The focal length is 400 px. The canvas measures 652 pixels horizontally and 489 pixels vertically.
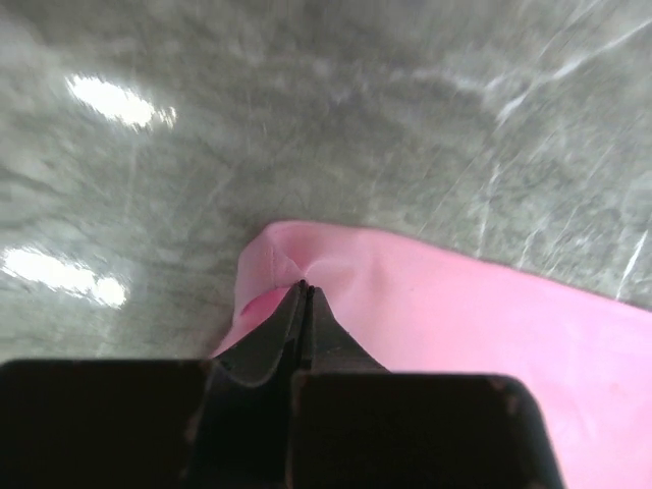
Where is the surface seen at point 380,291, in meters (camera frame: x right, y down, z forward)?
(0.029, 0.023, 0.204)

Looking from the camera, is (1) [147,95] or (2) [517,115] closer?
(1) [147,95]

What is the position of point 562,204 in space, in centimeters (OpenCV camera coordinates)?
(13.7, -2.5, 22.7)

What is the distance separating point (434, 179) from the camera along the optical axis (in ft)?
0.65

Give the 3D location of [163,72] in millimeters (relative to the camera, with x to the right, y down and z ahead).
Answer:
(-61, -66, 150)

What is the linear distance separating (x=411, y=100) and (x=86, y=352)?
180 millimetres

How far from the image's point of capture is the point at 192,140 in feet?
0.52

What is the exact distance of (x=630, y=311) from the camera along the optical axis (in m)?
0.27

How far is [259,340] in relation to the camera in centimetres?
9.1

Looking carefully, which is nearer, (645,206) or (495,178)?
(495,178)

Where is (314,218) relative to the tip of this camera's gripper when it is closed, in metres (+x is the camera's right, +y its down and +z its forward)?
(0.001, -0.031, 0.033)

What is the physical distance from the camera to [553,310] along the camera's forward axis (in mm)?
246

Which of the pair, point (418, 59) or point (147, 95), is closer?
point (147, 95)

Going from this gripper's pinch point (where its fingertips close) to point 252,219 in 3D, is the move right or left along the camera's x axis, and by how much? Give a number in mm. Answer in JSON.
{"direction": "left", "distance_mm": 26}

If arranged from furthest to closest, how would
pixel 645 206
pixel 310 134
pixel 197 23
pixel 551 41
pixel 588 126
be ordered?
pixel 645 206 → pixel 588 126 → pixel 551 41 → pixel 310 134 → pixel 197 23

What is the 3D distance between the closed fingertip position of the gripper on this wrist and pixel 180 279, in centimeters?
6.0

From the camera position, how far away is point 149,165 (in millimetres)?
156

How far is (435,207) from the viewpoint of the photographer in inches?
7.92

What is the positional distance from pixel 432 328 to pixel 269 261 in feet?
0.34

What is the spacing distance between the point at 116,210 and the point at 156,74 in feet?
0.18

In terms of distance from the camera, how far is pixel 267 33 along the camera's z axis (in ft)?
0.52

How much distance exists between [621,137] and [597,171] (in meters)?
0.02

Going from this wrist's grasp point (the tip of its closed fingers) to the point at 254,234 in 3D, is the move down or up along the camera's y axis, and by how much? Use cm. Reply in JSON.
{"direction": "up", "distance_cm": 2.3}

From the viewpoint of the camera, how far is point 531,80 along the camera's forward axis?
201 mm

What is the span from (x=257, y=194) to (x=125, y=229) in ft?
0.18

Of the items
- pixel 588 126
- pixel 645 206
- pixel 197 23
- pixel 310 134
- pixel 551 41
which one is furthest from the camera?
pixel 645 206

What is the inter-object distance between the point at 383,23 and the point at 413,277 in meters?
0.12
